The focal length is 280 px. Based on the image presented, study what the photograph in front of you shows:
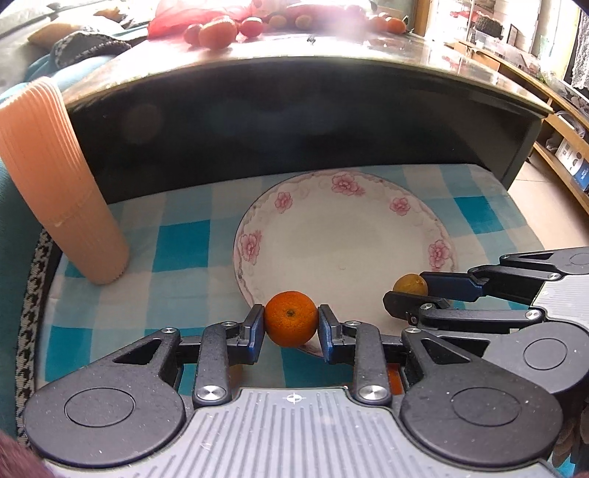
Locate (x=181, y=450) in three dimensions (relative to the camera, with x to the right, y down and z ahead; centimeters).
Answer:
(-2.2, 4.0, 4.0)

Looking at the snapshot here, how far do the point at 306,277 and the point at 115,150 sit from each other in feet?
0.760

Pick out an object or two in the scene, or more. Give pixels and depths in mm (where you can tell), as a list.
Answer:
- blue-and-white checked cloth (184, 250): 249 mm
- ribbed peach-coloured plastic cylinder (55, 184)
- round bright-orange mandarin (291, 318): 135 mm

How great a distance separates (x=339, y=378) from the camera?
18.4cm

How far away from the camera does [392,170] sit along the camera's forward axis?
12.13 inches

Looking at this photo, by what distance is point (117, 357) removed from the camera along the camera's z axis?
7.1 cm

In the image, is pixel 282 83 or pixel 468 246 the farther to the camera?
pixel 468 246

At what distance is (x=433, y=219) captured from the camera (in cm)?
23.0

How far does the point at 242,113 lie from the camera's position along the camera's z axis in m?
0.228

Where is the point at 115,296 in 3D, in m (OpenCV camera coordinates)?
(-0.167, 0.044, 0.215)

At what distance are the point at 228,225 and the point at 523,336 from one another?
0.253 metres

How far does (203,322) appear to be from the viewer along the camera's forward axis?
207 mm

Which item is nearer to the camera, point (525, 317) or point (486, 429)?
point (486, 429)

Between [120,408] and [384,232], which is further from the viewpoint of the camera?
[384,232]

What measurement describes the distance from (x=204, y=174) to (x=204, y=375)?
0.835 feet

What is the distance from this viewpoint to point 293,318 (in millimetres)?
135

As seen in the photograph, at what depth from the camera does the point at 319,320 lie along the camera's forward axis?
138mm

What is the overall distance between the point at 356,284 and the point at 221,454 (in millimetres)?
194
